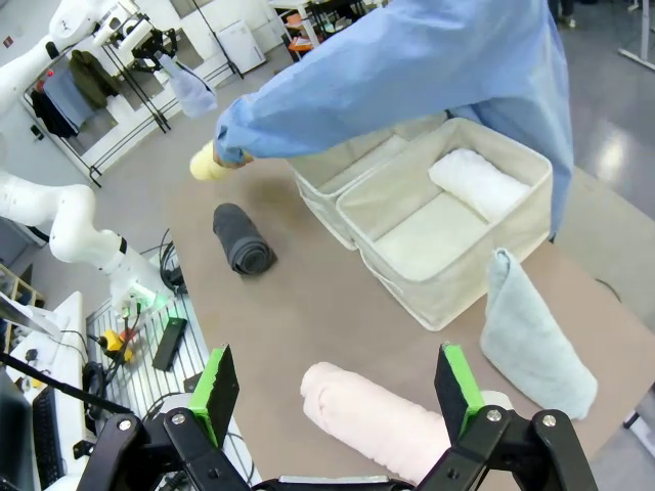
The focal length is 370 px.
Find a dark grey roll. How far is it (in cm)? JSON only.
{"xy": [249, 253], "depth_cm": 69.0}
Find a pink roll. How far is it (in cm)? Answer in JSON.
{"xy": [385, 427], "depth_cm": 41.7}
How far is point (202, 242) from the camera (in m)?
0.874
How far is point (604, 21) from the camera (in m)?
2.283
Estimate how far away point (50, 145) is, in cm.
324.4
